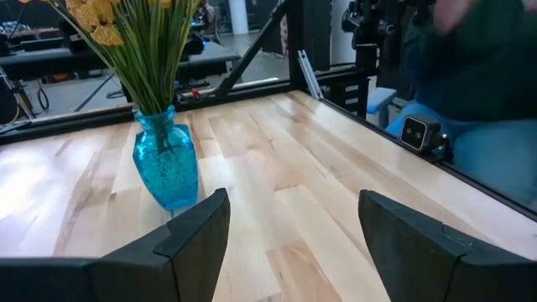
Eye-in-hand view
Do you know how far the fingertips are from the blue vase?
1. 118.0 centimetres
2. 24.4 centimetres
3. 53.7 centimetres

2.

